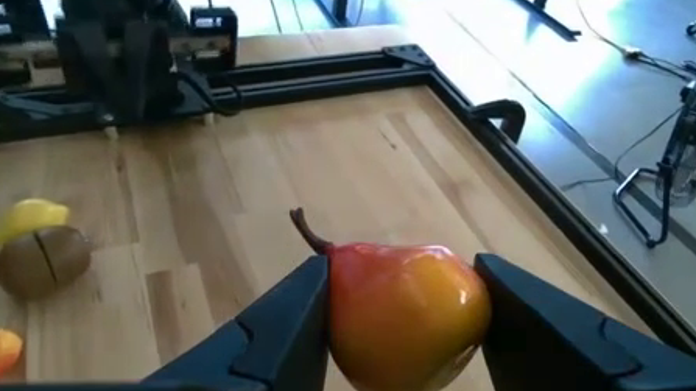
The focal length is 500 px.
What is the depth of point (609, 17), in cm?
334.1
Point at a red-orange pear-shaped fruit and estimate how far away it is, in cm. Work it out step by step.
Location: (397, 313)
Opposite edges: (329, 313), (473, 270)
Span in the image = sqrt((473 - 329)^2 + (313 - 270)^2) = 150 px
Physical span: about 2.8 cm
Depth = focal length * physical span / span in the image = 500 * 2.8 / 150 = 9.3 cm
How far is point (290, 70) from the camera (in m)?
0.68
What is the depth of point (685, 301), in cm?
162.6
